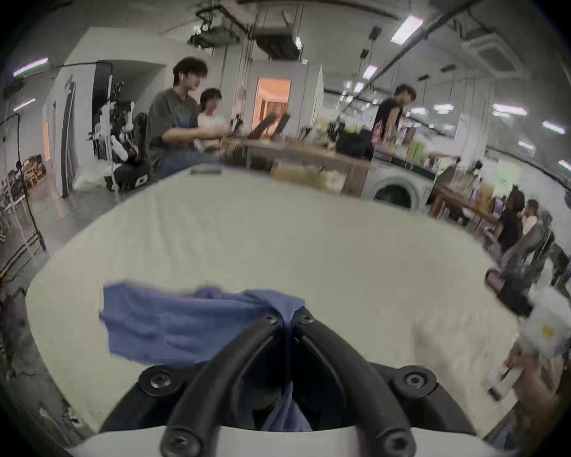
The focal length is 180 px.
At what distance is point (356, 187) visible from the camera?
1281 millimetres

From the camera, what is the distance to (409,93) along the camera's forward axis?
3.940ft

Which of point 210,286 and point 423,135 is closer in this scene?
point 210,286

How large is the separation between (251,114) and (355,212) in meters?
5.985

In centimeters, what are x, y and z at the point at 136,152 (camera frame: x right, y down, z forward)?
(-202.7, -104.1, 173.3)

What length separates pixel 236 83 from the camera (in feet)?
13.672

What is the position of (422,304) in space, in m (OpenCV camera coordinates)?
(0.344, 0.189, 0.336)

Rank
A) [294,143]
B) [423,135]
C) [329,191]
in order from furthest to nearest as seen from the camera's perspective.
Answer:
[423,135]
[294,143]
[329,191]

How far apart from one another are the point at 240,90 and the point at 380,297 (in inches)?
251.70

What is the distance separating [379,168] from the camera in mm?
1112

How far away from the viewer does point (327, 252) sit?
1.515 ft

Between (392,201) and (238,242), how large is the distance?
1.281m

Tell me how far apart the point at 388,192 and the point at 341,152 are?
1.580ft

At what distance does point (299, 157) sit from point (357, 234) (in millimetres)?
704

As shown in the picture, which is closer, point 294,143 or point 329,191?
point 329,191

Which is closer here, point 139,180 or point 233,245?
point 233,245

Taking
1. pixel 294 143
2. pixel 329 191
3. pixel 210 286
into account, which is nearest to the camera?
pixel 210 286

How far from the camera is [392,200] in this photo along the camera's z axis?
123.4cm

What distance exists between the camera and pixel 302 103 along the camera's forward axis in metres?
4.853

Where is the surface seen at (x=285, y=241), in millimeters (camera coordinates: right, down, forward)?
(1, 33, 471)

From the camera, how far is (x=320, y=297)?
33.4cm

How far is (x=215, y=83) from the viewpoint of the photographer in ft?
13.378

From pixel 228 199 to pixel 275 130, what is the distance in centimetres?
84.4
